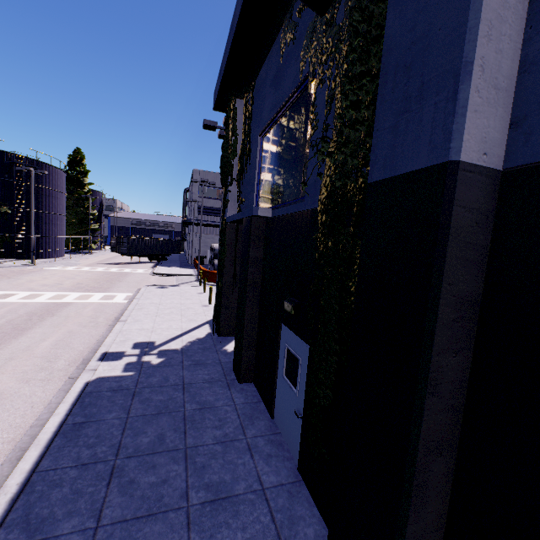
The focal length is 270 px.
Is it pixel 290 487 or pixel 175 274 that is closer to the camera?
pixel 290 487

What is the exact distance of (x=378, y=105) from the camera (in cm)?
272

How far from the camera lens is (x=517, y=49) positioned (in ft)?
6.56

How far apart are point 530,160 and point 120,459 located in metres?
7.09

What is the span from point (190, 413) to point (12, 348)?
315 inches

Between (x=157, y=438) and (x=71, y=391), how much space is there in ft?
10.3

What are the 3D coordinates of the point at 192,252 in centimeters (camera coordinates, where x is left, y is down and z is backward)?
(1258, -282, -4400)

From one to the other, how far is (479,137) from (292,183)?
459 centimetres

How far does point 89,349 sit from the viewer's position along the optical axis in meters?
10.1

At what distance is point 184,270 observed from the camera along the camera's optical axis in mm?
34125

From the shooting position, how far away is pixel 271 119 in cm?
766

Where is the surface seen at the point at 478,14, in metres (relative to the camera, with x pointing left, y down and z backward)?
(-1.44, -1.76, -1.86)

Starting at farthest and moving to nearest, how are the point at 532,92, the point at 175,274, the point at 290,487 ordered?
1. the point at 175,274
2. the point at 290,487
3. the point at 532,92

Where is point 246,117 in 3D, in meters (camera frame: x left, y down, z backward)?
(0.90, -5.91, -10.47)

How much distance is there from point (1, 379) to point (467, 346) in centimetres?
1118

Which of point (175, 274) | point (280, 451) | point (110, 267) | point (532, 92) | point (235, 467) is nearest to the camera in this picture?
point (532, 92)

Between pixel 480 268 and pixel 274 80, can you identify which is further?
pixel 274 80

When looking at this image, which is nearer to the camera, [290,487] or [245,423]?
[290,487]

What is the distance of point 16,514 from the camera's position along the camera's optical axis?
3.96 metres

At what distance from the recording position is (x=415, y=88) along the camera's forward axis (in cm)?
229

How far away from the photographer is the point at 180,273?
100 feet

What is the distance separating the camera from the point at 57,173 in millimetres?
36531

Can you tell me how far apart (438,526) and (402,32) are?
440cm
